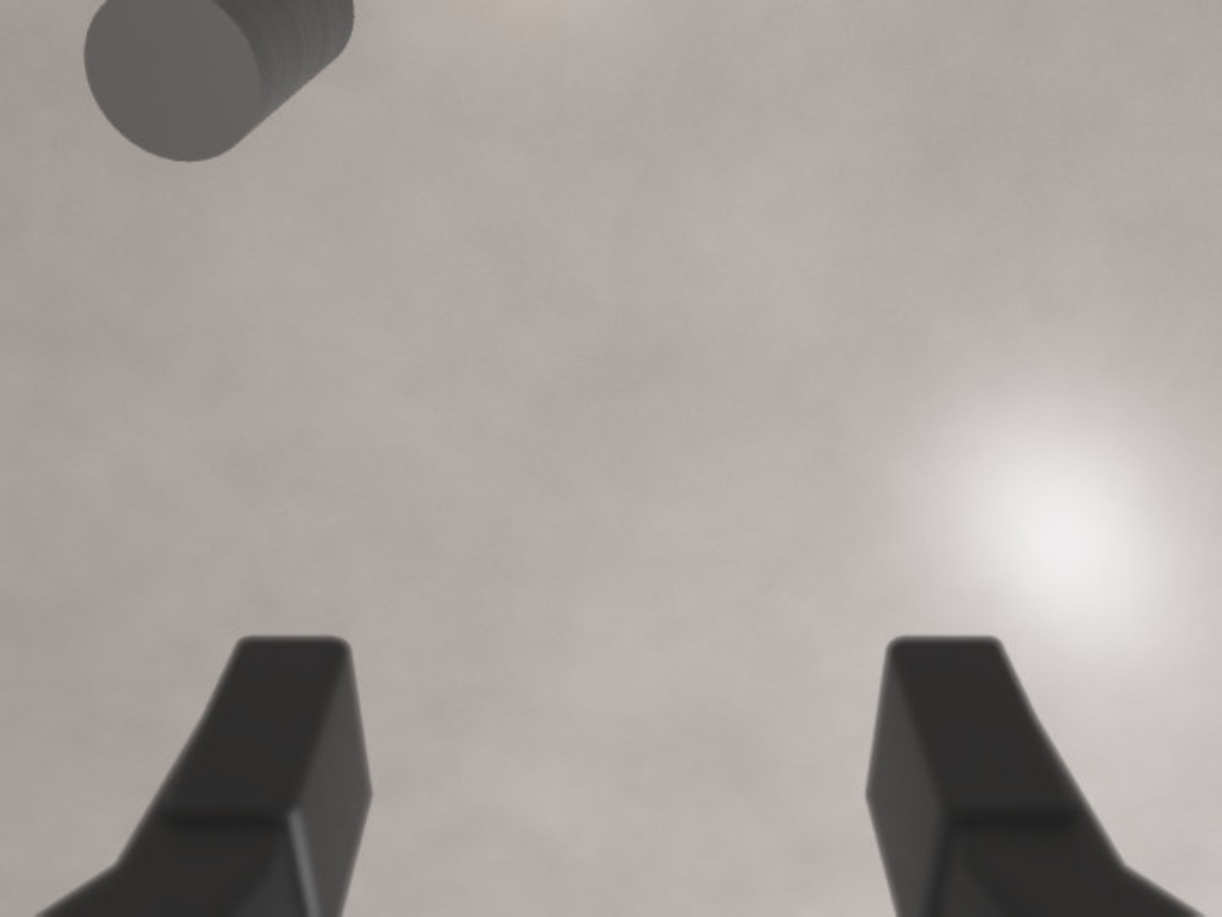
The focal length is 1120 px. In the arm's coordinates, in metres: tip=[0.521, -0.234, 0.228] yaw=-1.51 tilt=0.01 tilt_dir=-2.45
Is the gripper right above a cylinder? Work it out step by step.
Cylinder: at (206, 67)
Spot straight below the gripper: (612, 171)
Error right in the image ≈ -0.063 m
Error up in the image ≈ 0.037 m
Image right, in the arm's axes = (cos(yaw), sin(yaw)) = (cos(-1.51), sin(-1.51)) = (0.061, -0.998)
Image up, in the arm's axes = (-sin(yaw), cos(yaw)) = (0.998, 0.061)
Move = error right * image right + error up * image up = -0.063 * (0.061, -0.998) + 0.037 * (0.998, 0.061) = (0.033, 0.065) m
New position = tip + move = (0.521, -0.234) + (0.033, 0.065) = (0.554, -0.169) m
Distance to move = sqrt(0.033^2 + 0.065^2) = 0.073 m
Lined up (within 0.02 m)? 0.073 >= 0.02, so no
